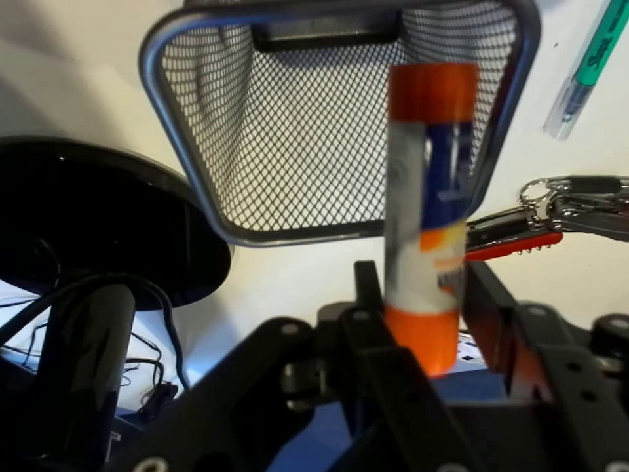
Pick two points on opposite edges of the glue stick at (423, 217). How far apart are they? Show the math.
Physical size ≈ 2.3 cm
Endpoints: (385, 216), (464, 220)
Apparent size = √((464 − 385)² + (220 − 216)²) = 79 px
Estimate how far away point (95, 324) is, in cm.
30.3
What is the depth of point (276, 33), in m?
0.224
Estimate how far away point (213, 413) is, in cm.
9.1
